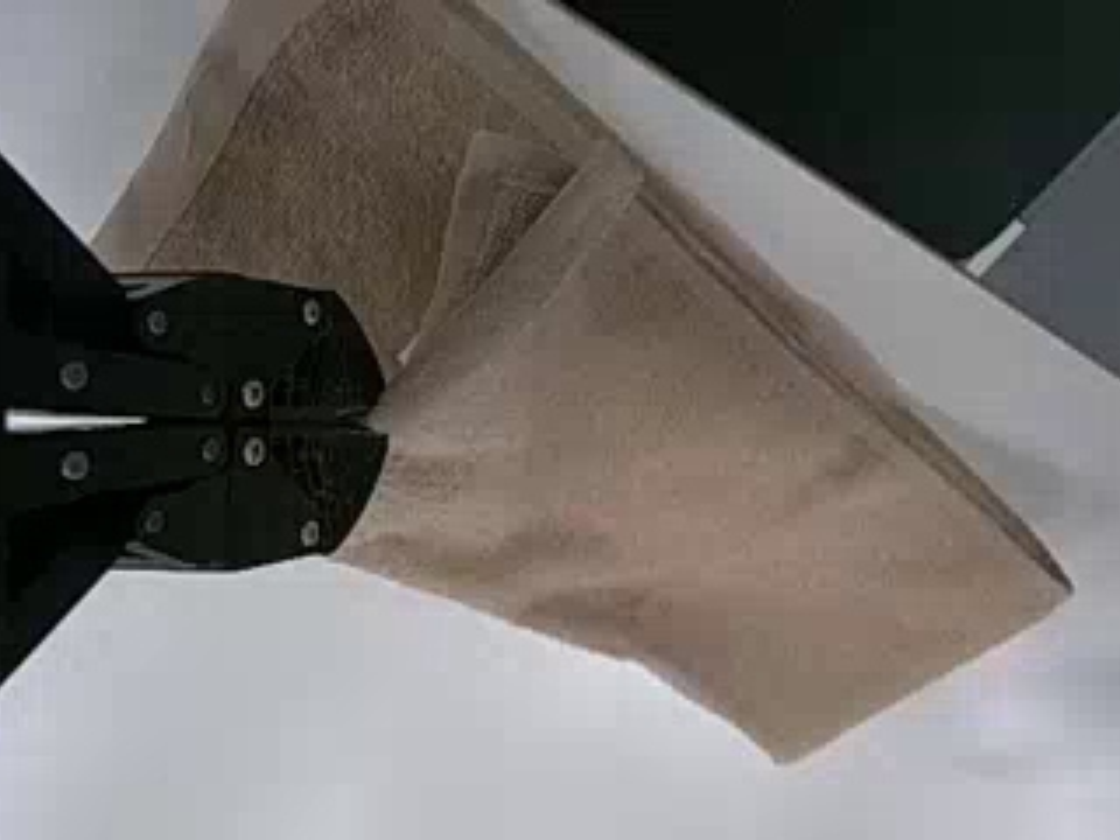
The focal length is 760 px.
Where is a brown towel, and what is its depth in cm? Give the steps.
Location: (607, 530)
Opposite edges: (189, 92), (887, 702)
Span in pixels = √((887 − 189)² + (702 − 92)²) = 927 px
Real span ≈ 39.9 cm
Depth = focal length × real span ÷ span in pixels = 760 × 39.9 ÷ 927 = 32.7 cm
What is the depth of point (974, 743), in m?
0.504
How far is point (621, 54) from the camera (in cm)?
23.3
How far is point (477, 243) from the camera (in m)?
0.242
